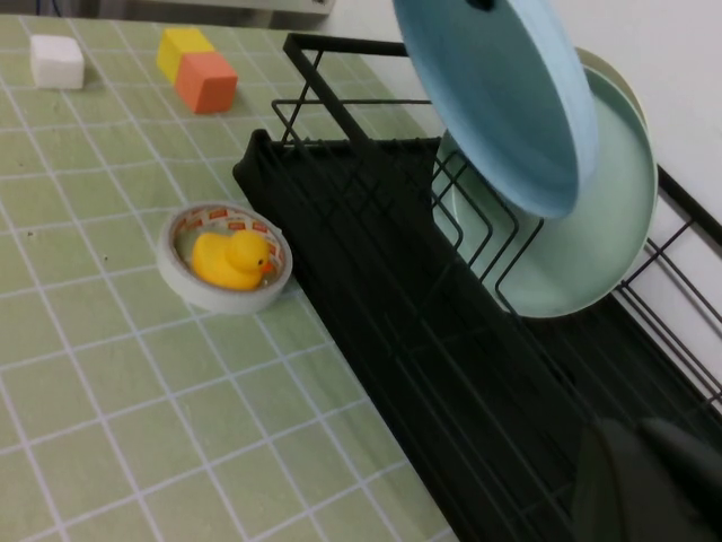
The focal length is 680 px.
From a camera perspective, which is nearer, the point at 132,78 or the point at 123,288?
the point at 123,288

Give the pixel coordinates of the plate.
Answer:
[496, 95]

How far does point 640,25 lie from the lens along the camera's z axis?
0.573 meters

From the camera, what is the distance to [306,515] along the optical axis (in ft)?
1.296

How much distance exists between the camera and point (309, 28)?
90.2 centimetres

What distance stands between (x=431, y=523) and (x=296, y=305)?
0.174 meters

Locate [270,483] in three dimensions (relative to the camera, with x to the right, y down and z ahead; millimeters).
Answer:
(-52, 115, 399)

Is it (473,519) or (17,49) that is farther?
(17,49)

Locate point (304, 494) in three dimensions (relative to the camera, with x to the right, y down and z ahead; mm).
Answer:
(-32, 122, 403)

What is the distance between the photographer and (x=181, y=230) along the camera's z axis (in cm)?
48.3

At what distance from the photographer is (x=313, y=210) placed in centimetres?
52.2

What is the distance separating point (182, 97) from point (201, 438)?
0.322m

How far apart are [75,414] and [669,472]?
0.348m

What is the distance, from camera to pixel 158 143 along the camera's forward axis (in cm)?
54.3

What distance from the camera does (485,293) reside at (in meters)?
0.390

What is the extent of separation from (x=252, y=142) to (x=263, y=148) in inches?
0.44

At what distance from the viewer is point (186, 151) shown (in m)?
0.551

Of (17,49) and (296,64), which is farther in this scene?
(17,49)
